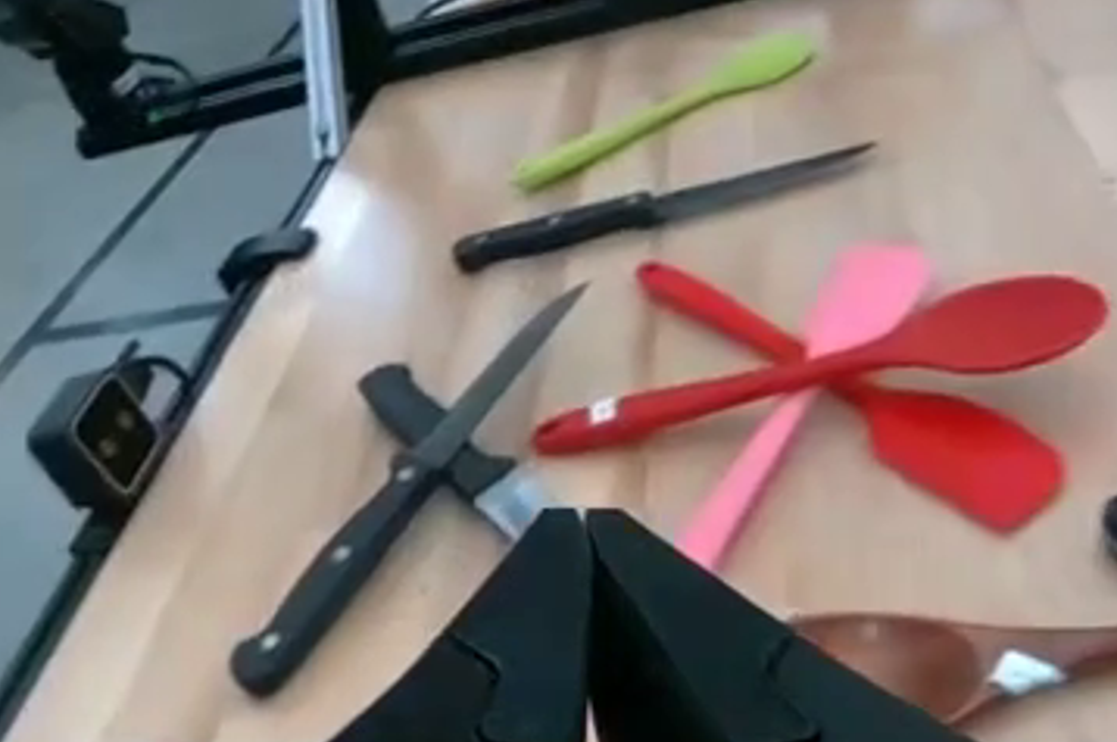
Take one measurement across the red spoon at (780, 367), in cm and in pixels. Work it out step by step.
True span: about 17.5 cm
Opposite edges: (594, 403), (1106, 306)
Apparent span = sqrt((1106 - 594)^2 + (403 - 306)^2) = 521 px
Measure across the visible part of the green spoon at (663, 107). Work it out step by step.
True span: about 19.8 cm
Opposite edges: (514, 175), (810, 41)
Apparent span = sqrt((810 - 514)^2 + (175 - 41)^2) = 325 px
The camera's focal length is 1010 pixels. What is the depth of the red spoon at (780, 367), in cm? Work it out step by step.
Distance from the camera = focal length * true span / apparent span = 1010 * 17.5 / 521 = 33.9 cm
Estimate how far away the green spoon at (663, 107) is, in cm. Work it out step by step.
Distance from the camera = focal length * true span / apparent span = 1010 * 19.8 / 325 = 61.5 cm
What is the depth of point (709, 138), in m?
0.551
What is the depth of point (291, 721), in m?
0.335
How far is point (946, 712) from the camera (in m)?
0.260
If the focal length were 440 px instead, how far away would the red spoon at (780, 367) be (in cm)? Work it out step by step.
Distance from the camera = focal length * true span / apparent span = 440 * 17.5 / 521 = 14.8 cm
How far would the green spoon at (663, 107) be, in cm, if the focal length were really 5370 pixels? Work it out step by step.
Distance from the camera = focal length * true span / apparent span = 5370 * 19.8 / 325 = 327.2 cm
